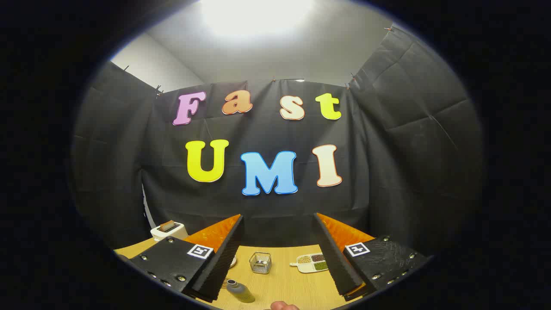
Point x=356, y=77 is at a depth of 79.5 centimeters.
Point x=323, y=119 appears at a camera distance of 87.2 centimeters.
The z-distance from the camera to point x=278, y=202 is 76.9 centimeters.
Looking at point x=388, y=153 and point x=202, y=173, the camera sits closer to point x=388, y=153.
